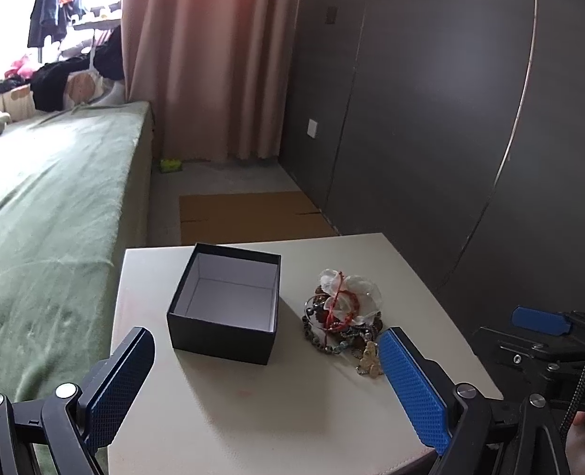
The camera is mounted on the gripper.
The depth of the worktop at column 263, row 438 is 21.2 centimeters.
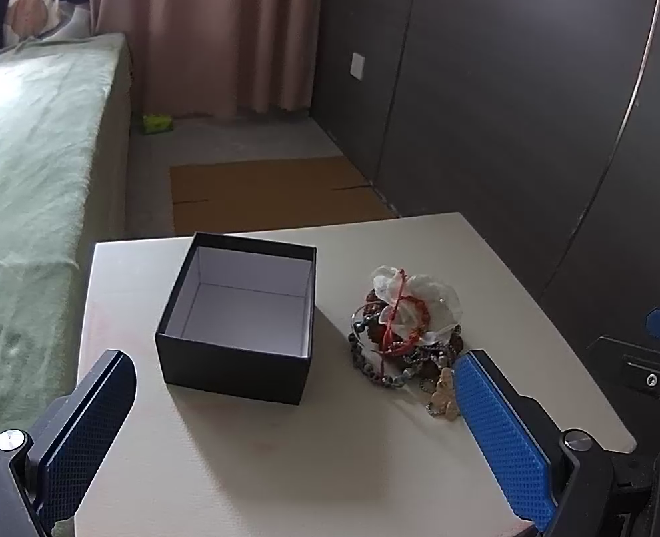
The depth of the dark panelled wall at column 557, row 41 is 61.4 centimeters.
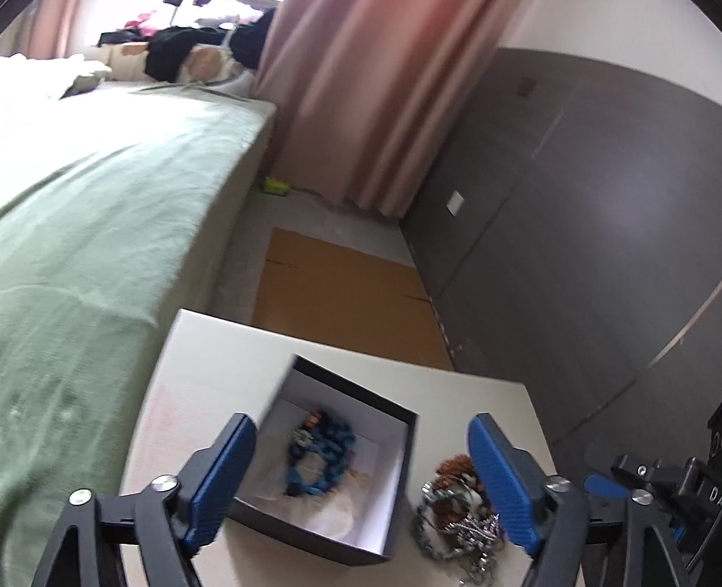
The depth of the blue beads at column 324, row 456 is 21.6 centimeters.
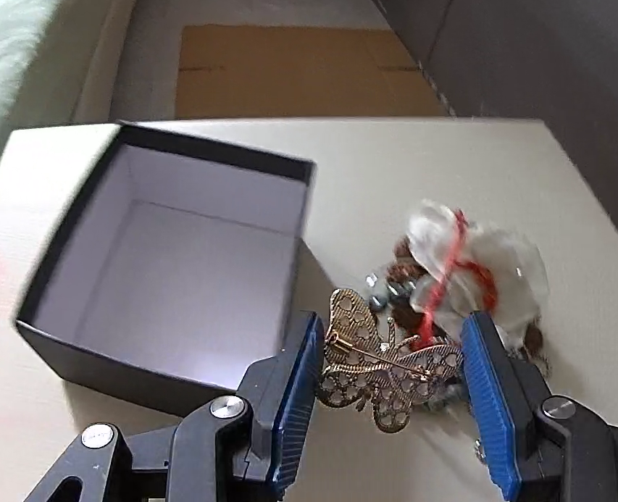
The depth of point column 215, row 169 is 21.6 centimeters.
